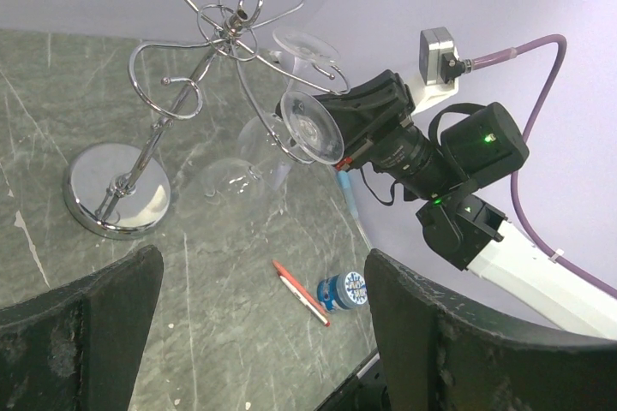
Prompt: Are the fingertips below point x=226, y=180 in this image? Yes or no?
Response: Yes

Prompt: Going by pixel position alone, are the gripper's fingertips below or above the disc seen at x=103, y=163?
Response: Below

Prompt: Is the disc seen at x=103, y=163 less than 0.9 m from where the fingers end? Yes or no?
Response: Yes

